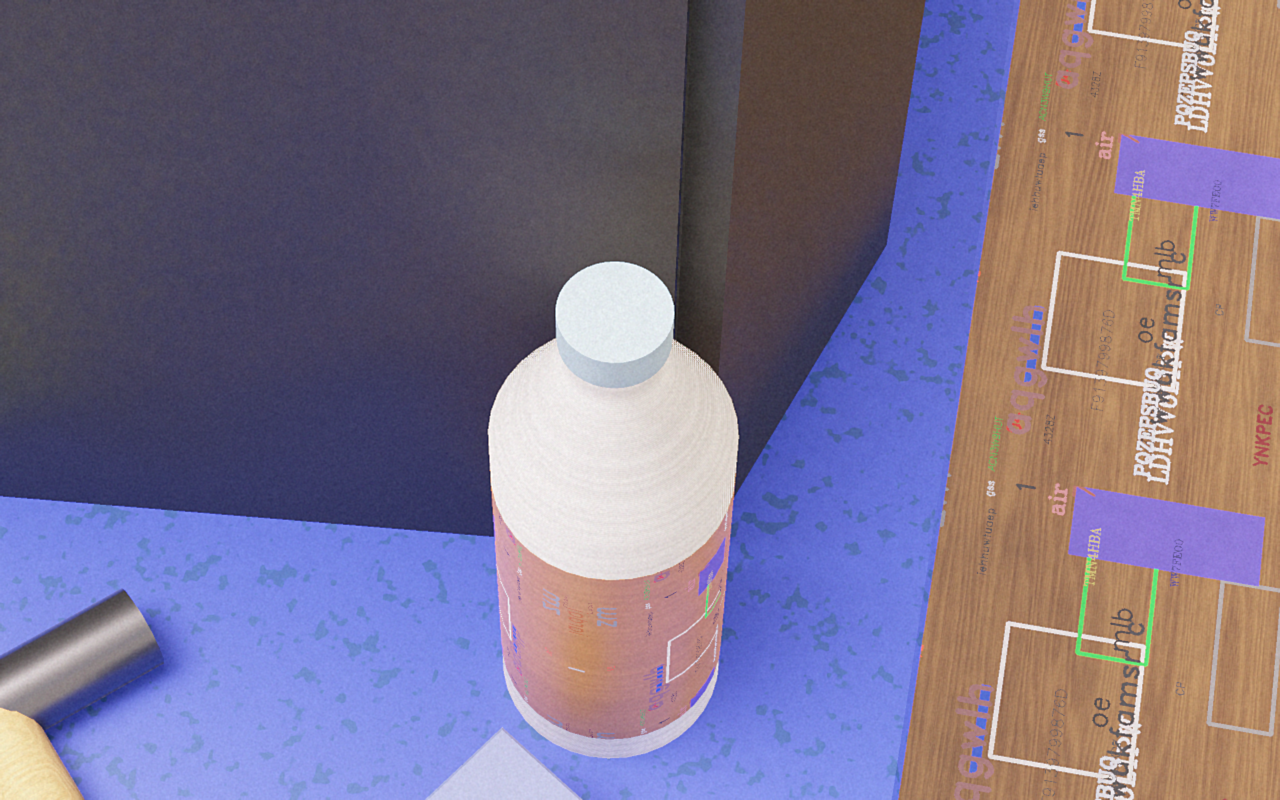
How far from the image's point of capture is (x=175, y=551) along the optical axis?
0.946m

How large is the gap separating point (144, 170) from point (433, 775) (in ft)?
0.751

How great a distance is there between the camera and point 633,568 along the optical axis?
0.799 m

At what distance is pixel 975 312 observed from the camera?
1881 millimetres

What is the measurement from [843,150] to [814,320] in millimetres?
88

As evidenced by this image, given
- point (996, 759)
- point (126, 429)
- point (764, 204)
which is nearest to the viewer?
point (764, 204)

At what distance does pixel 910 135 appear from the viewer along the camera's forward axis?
1030mm

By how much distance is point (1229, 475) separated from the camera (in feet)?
5.987

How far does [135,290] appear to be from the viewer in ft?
2.738

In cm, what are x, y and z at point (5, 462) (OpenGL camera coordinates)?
(-20.2, -2.0, -93.4)

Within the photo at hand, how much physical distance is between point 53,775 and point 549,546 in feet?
0.620

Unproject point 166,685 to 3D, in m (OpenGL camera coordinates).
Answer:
(-0.149, -0.090, -0.923)

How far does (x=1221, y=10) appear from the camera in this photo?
2003mm

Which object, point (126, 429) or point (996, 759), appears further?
point (996, 759)

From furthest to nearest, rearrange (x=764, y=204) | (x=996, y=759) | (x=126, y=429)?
(x=996, y=759) > (x=126, y=429) > (x=764, y=204)

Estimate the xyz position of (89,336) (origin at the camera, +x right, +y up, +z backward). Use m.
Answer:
(-0.161, 0.019, -0.859)

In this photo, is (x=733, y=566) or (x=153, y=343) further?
(x=733, y=566)

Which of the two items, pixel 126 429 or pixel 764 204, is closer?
pixel 764 204

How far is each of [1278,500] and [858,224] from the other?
0.939 meters

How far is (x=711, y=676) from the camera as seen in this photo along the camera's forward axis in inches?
35.72

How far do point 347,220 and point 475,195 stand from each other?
3.9cm

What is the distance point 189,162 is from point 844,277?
26.4cm

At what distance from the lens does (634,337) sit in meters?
0.743
